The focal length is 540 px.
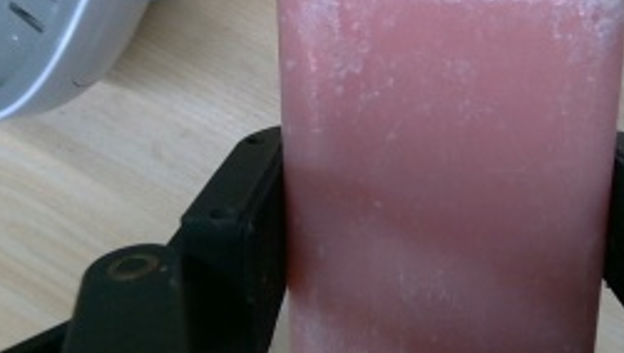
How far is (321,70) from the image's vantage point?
0.08 meters

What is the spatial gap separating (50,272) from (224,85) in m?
0.10

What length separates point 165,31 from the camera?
0.20 m

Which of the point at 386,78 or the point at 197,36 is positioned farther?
the point at 197,36

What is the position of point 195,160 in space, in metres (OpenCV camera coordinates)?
(-0.042, -0.006, 0.206)

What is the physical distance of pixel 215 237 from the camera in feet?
0.24

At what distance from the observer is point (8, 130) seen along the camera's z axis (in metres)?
0.22

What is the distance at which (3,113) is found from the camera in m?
0.15

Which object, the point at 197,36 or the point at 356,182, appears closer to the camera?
the point at 356,182

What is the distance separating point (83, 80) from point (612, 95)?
13.6 centimetres

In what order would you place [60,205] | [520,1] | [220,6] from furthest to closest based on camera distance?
[60,205] > [220,6] > [520,1]

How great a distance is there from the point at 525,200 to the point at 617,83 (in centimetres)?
2.2

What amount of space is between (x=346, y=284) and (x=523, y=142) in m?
0.04

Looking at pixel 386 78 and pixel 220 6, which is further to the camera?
pixel 220 6

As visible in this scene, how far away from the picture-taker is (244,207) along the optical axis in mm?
76

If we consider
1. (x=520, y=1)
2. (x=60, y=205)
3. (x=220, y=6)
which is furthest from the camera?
(x=60, y=205)

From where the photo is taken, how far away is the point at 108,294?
0.07 m

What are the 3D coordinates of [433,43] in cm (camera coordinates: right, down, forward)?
(1.7, -1.9, 7.4)

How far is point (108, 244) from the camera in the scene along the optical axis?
0.728 ft

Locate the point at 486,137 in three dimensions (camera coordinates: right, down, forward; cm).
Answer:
(2.6, -0.6, 7.7)

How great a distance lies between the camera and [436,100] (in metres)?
0.08

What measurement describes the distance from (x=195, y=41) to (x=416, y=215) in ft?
0.45
